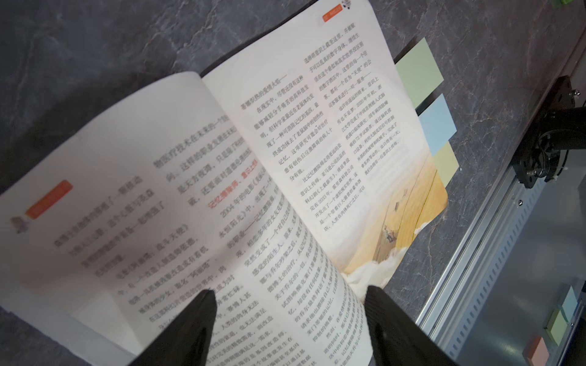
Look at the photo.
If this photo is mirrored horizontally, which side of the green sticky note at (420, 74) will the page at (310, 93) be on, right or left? right
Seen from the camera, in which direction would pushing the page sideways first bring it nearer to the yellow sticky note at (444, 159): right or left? right
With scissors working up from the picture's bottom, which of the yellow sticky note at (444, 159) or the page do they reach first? the yellow sticky note
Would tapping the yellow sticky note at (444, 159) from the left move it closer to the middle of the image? no
